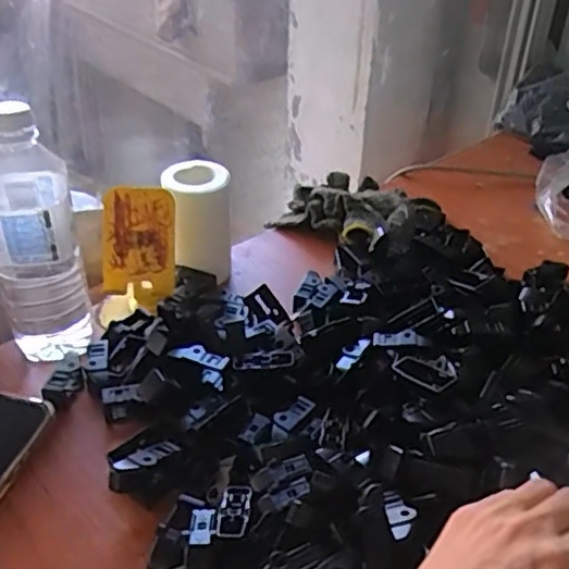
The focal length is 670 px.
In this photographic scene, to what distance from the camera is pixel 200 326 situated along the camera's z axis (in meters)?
0.586

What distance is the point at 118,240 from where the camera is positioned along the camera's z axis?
577mm

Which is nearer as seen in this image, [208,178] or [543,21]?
[208,178]

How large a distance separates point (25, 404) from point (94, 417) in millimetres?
53

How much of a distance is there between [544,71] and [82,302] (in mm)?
769

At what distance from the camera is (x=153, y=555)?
42.9 cm

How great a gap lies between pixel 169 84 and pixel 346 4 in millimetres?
623

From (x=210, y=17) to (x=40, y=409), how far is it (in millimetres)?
1069

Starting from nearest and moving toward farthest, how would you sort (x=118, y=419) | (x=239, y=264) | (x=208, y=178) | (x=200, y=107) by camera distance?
(x=118, y=419) < (x=208, y=178) < (x=239, y=264) < (x=200, y=107)

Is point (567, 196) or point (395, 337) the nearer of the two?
point (395, 337)

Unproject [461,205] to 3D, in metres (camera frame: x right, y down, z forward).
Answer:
(0.223, -0.100, 0.837)

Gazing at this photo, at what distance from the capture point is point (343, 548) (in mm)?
402

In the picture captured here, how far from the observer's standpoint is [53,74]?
1.807 ft

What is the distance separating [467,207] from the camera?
83.5 cm

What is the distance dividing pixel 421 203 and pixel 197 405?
1.275 feet

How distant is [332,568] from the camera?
0.395 m

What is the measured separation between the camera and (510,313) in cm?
58.3

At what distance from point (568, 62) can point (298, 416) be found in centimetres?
81.2

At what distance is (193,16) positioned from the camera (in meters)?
1.377

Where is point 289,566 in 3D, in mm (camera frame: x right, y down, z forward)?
(3, 165, 394)

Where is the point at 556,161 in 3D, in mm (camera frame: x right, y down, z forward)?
(353, -160, 858)

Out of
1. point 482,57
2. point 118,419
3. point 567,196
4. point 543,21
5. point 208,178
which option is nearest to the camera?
point 118,419

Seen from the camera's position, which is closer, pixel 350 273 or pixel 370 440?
pixel 370 440
